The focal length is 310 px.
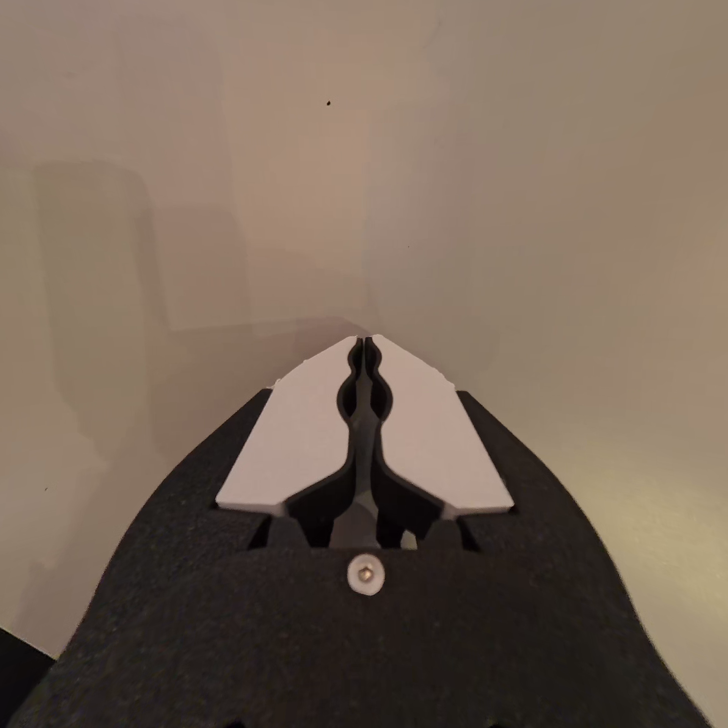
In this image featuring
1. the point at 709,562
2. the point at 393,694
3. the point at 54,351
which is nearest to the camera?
the point at 393,694

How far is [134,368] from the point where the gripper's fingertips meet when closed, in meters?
0.118

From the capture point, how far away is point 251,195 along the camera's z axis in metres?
0.153

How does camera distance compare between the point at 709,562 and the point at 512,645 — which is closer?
the point at 512,645

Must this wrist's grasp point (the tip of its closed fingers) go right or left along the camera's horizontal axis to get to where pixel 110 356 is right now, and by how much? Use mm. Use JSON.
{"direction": "left", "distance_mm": 130}

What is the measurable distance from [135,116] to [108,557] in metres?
0.225

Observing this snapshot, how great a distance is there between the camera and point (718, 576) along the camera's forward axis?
13.1cm

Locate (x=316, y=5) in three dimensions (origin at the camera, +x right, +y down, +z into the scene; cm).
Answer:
(-2.4, -17.9, 15.3)

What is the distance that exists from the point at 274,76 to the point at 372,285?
0.118 m

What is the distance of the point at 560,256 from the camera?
14.1cm

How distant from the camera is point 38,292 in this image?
0.523 ft

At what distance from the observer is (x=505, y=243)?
143 millimetres

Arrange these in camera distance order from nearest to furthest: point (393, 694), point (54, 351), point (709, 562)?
point (393, 694)
point (709, 562)
point (54, 351)

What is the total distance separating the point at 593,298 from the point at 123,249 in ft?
0.756

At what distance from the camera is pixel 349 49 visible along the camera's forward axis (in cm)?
15.1

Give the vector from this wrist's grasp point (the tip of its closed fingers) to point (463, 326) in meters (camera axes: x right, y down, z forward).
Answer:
(0.046, -0.007, 0.000)

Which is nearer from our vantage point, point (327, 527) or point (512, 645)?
point (512, 645)

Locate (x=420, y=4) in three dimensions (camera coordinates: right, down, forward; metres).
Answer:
(0.028, -0.175, 0.149)

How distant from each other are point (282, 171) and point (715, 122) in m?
0.199

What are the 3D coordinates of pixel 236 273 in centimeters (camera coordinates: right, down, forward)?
(-6.4, -4.5, 15.3)

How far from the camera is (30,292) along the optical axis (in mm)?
160

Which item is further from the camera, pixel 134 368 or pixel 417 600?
pixel 134 368

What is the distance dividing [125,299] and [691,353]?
0.269 meters

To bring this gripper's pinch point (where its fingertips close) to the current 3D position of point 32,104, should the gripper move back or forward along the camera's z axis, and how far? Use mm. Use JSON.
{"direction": "forward", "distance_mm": 19}

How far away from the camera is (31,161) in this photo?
0.162 metres

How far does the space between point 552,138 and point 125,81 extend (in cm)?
21.7

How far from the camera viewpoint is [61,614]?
153mm
